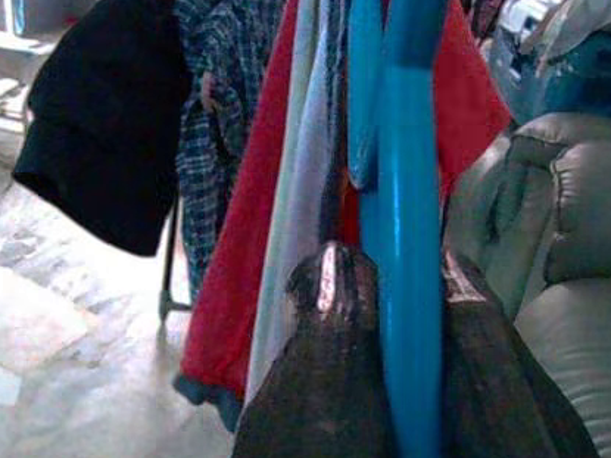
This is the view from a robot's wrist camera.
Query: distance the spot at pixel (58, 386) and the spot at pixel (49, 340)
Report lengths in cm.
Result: Straight-line distance, the spot at pixel (58, 386) to the spot at pixel (49, 340): 12 cm.
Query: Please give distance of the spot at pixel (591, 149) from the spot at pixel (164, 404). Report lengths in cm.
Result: As the crow flies, the spot at pixel (591, 149) to the spot at pixel (164, 404) is 78 cm.
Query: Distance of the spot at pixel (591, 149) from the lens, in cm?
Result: The distance from the camera to the spot at pixel (591, 149) is 81 cm.
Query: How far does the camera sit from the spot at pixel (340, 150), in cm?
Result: The scene depth at the spot at pixel (340, 150) is 11 cm.
